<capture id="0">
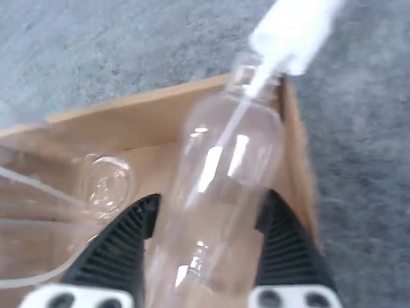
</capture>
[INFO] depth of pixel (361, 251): 0.144 m
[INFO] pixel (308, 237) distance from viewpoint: 0.101 m
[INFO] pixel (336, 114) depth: 0.165 m
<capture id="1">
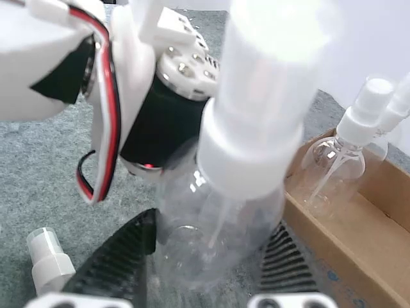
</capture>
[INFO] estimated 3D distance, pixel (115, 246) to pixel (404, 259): 0.280 m
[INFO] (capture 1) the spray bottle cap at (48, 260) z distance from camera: 0.178 m
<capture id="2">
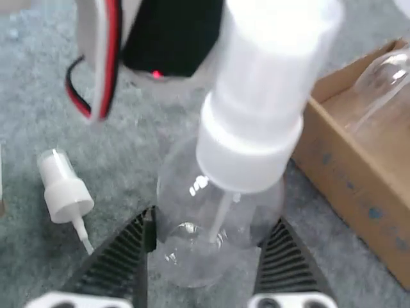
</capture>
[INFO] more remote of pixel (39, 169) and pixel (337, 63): Pixel (337, 63)
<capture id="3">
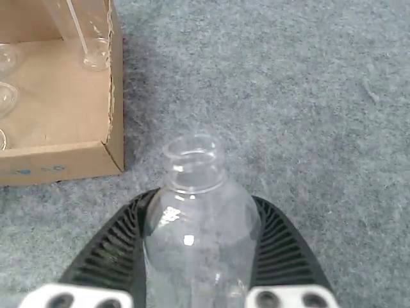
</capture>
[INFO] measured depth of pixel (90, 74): 0.272 m
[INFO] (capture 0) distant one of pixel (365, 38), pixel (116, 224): Pixel (365, 38)
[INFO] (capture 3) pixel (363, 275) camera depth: 0.196 m
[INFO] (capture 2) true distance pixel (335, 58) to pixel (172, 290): 0.286 m
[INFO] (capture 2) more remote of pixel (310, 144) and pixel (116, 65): Pixel (310, 144)
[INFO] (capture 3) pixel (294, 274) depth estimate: 0.084 m
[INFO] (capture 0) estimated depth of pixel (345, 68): 0.171 m
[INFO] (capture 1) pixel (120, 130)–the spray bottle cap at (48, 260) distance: 0.126 m
